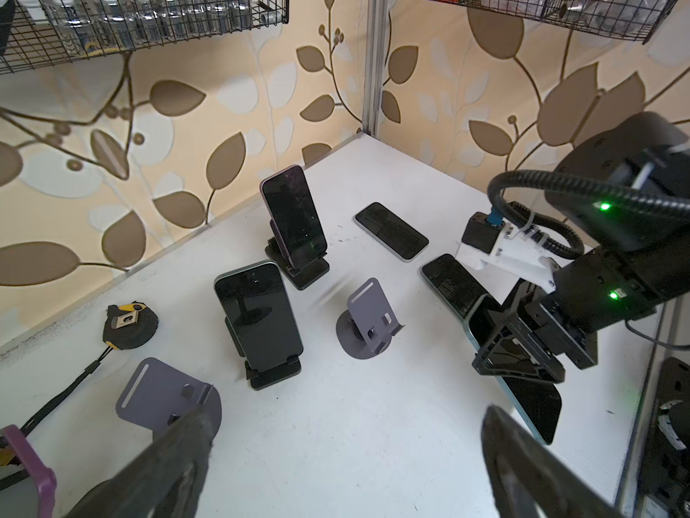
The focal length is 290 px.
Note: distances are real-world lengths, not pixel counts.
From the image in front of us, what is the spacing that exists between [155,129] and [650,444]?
79.3 centimetres

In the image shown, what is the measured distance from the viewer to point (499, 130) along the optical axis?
62.8 centimetres

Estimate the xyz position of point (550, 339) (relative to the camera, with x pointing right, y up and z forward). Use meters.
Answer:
(0.174, -0.064, 0.243)

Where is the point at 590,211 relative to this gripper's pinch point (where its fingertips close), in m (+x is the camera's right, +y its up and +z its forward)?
(0.159, 0.079, 0.091)

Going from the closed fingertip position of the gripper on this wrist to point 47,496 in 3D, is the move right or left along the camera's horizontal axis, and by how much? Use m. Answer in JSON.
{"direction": "left", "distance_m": 0.212}

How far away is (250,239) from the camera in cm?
56.3

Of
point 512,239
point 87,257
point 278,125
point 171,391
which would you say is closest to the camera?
point 512,239

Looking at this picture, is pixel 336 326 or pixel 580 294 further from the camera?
pixel 336 326

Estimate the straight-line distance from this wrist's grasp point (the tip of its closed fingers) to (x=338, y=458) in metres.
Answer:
0.310

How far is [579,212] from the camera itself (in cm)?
19.0

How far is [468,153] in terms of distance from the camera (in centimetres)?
70.4

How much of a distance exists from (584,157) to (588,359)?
0.148 metres

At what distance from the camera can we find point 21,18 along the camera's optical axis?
8.99 inches

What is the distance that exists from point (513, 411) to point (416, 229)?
1.068 ft

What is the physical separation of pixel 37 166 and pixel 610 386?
0.823m

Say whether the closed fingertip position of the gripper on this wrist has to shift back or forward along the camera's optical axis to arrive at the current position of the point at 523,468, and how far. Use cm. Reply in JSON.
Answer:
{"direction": "back", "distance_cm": 2.3}

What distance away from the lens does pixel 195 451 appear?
0.282ft

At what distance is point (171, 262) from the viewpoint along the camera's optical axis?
0.530 m

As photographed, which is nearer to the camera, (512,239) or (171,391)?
(512,239)

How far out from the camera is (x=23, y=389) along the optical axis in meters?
0.398

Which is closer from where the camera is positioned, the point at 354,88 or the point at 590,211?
the point at 590,211

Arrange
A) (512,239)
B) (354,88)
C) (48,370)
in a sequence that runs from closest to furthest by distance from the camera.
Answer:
(512,239), (48,370), (354,88)

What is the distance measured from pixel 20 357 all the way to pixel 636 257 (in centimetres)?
72.9

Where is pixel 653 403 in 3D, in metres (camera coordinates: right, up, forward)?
(0.415, -0.181, 0.384)

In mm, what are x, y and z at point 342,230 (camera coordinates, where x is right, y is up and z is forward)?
(-6, 53, 578)

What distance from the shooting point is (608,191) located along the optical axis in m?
0.165

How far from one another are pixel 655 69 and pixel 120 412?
31.91 inches
